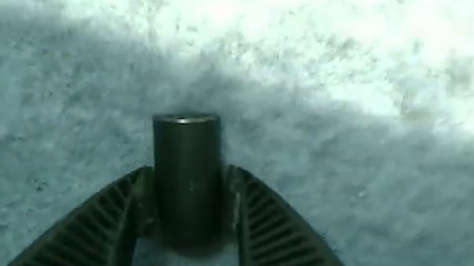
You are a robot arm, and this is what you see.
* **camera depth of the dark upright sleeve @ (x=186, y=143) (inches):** 4.2
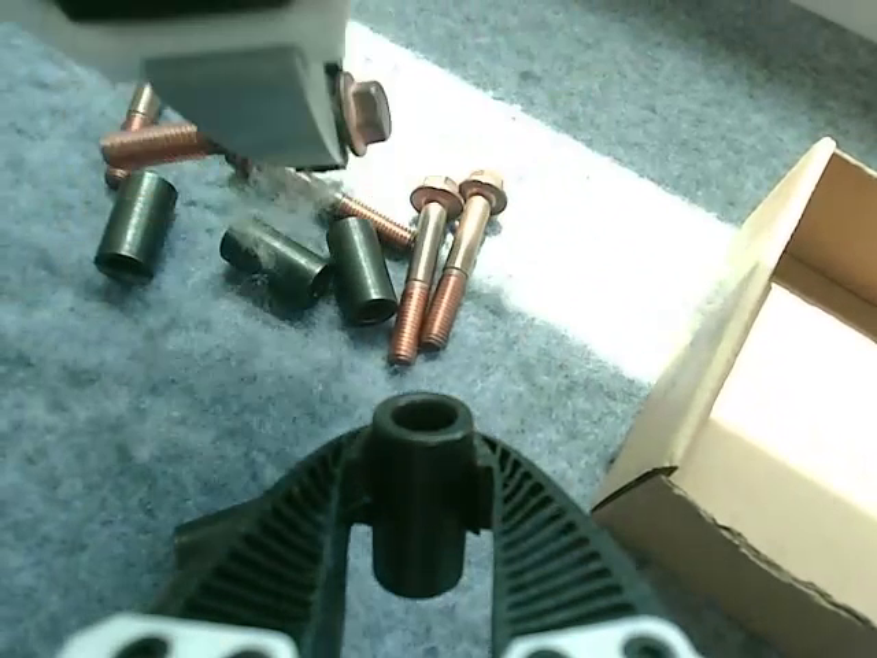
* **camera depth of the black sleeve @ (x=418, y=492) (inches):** 4.3
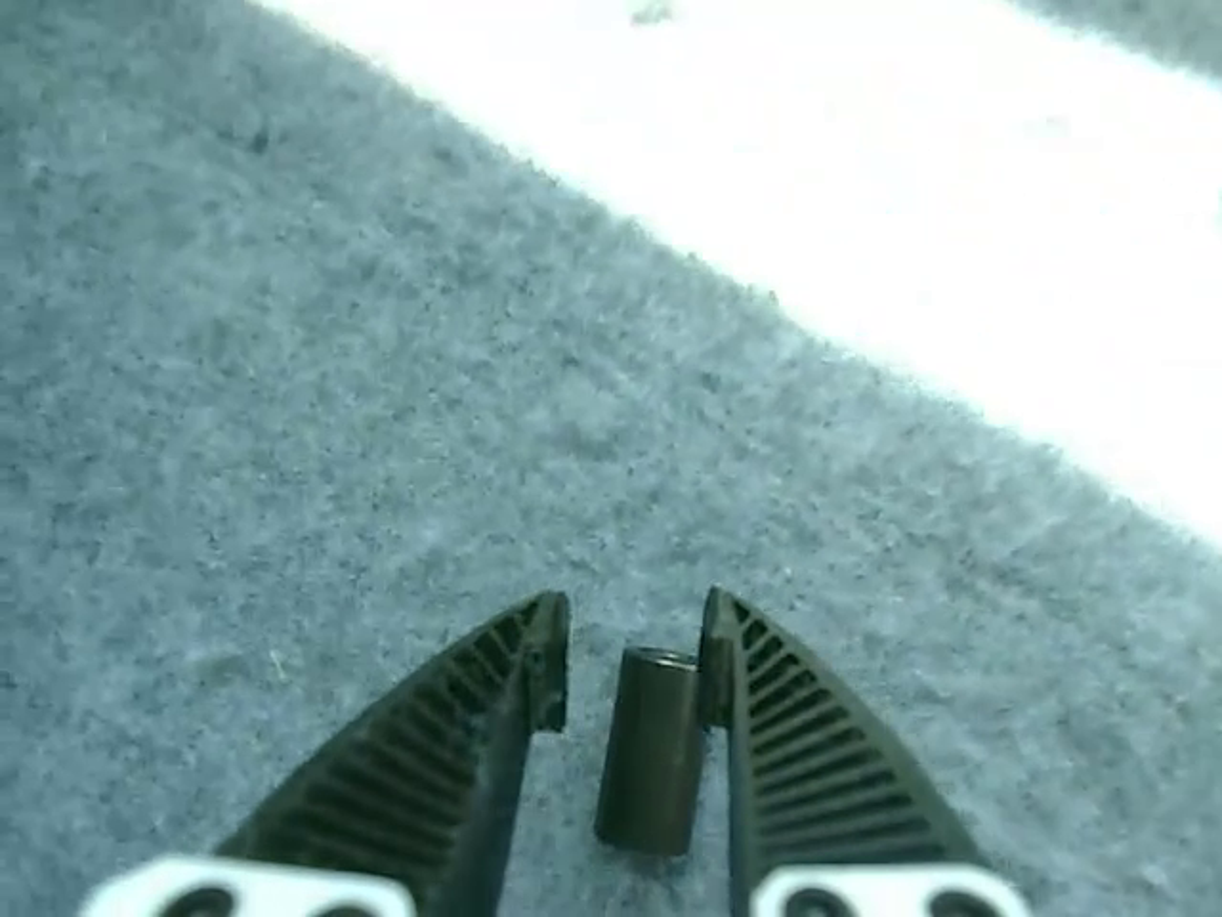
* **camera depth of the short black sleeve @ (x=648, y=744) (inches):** 6.0
